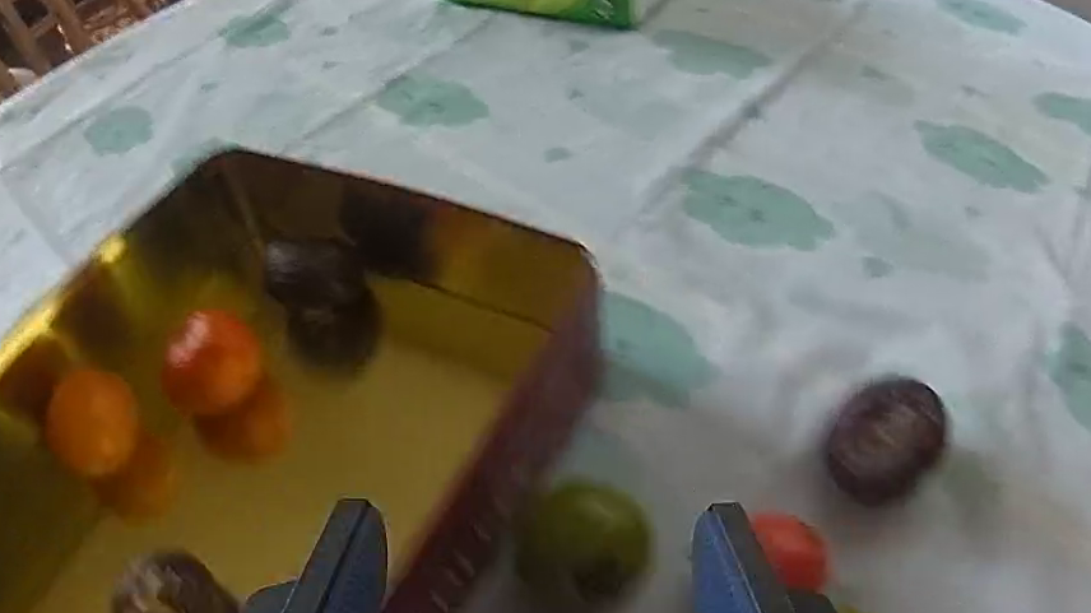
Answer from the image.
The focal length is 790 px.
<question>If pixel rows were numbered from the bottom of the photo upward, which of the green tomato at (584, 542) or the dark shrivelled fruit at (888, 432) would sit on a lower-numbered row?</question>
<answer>the green tomato</answer>
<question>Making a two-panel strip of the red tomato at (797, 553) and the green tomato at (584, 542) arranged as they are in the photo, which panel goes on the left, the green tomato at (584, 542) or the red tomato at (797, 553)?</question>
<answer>the green tomato</answer>
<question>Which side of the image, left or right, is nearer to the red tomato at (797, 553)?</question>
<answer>right</answer>
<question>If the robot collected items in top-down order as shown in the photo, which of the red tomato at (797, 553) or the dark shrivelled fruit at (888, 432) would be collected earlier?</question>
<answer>the dark shrivelled fruit</answer>
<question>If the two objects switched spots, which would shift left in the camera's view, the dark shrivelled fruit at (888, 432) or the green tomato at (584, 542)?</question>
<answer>the dark shrivelled fruit</answer>
